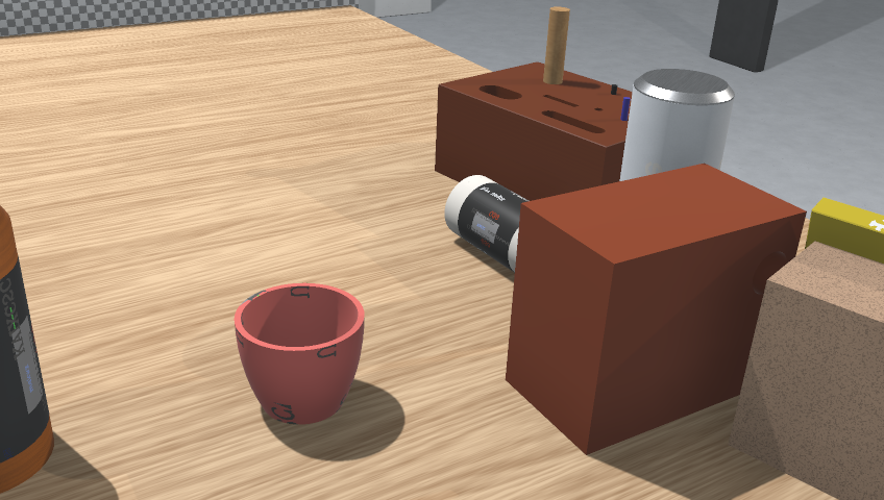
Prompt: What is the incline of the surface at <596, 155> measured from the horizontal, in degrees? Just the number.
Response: 90

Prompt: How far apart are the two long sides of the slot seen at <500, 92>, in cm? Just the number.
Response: 2.0

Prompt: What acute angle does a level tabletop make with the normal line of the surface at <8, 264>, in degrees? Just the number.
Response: 1

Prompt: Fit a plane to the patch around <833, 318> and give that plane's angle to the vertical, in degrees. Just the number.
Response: 0

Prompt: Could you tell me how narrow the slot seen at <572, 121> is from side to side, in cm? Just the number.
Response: 1.2

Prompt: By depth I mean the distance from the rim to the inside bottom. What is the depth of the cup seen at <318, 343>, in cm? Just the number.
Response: 4.1

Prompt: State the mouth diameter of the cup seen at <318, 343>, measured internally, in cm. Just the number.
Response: 5.4

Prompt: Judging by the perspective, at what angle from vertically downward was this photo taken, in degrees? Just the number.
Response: 63

